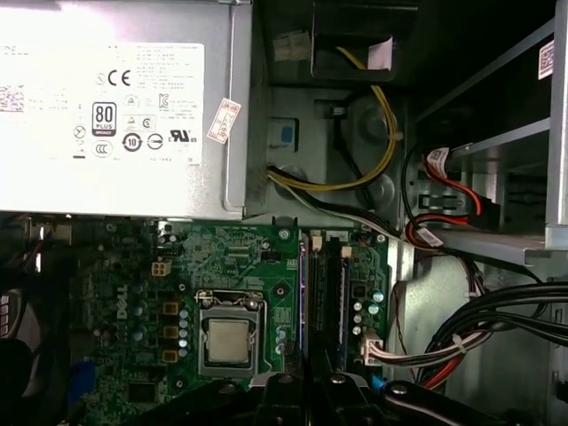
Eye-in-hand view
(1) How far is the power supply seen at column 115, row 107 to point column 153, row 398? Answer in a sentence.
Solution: Measured point to point, the power supply seen at column 115, row 107 and point column 153, row 398 are 23.2 cm apart.
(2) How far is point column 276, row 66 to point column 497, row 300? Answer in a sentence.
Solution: Measured point to point, point column 276, row 66 and point column 497, row 300 are 19.7 cm apart.
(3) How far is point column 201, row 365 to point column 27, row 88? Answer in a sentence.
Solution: Measured point to point, point column 201, row 365 and point column 27, row 88 are 21.3 cm apart.
